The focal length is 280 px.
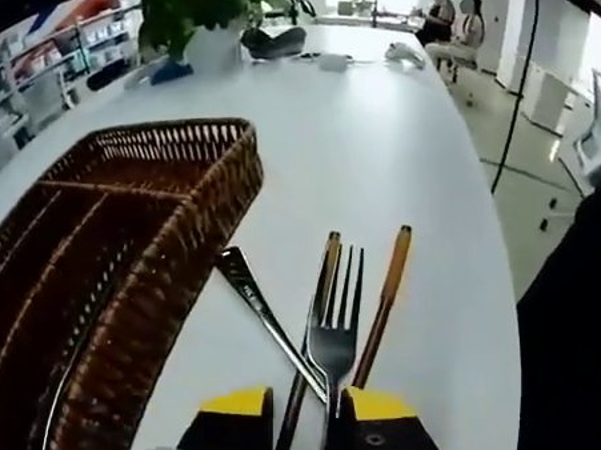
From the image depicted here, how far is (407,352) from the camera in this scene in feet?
0.426

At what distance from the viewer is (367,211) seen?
207 mm

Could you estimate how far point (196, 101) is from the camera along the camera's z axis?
0.417 m

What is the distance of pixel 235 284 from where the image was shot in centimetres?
16.4

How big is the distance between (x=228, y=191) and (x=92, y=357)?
0.130 meters

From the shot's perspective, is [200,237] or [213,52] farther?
[213,52]

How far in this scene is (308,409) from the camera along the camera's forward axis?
0.113 metres

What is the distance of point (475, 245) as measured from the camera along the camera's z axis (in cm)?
17.8

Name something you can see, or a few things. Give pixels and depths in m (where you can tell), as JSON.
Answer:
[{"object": "steel fork", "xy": [333, 340], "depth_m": 0.136}, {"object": "steel knife", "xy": [268, 318], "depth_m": 0.146}, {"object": "brown wicker basket", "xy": [181, 286], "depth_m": 0.144}, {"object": "plant", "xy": [201, 8]}, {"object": "white table", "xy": [400, 147], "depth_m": 0.273}]

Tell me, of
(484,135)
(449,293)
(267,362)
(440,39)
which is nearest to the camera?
(267,362)

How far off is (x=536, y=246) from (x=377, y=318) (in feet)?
4.559

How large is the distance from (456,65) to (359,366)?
3114mm

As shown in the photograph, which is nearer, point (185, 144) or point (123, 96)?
point (185, 144)

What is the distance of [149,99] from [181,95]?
0.096m

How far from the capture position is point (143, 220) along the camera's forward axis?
175 mm

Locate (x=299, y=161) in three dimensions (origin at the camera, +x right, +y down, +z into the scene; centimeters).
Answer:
(-0.1, -5.9, 25.7)

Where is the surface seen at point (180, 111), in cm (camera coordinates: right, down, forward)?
(-19.1, -18.6, 39.5)

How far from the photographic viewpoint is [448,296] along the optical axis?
0.151 metres
